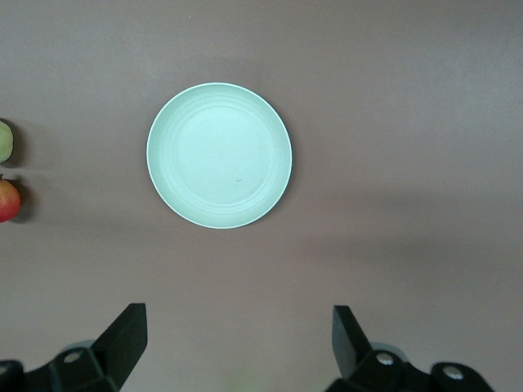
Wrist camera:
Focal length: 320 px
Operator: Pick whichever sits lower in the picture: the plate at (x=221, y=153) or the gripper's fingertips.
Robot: In the picture, the gripper's fingertips appear lower than the plate at (x=221, y=153).
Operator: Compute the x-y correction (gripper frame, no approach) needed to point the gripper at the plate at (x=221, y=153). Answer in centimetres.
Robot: Go 5.4 centimetres to the left and 9.0 centimetres up.
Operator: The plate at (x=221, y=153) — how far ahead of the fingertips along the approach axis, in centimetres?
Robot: It's 35.6 centimetres.
